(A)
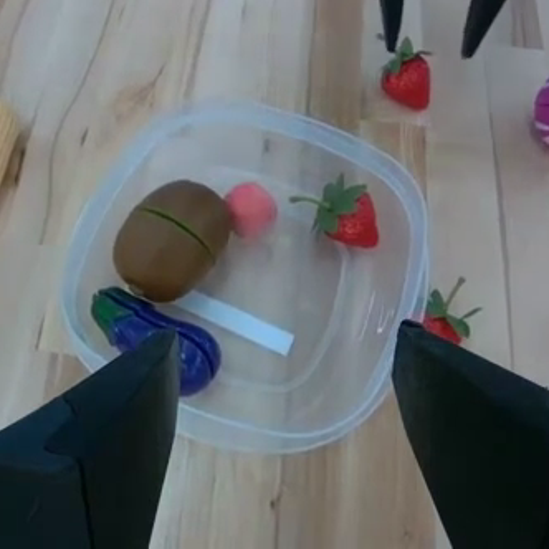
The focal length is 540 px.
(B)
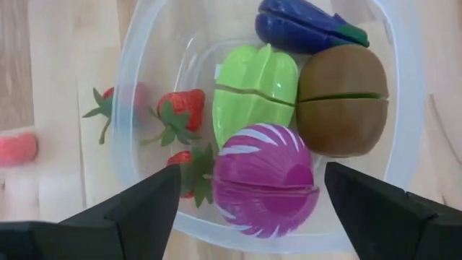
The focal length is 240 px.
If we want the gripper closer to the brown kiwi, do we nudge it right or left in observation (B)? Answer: right
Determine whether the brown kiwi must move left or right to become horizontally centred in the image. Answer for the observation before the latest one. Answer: right
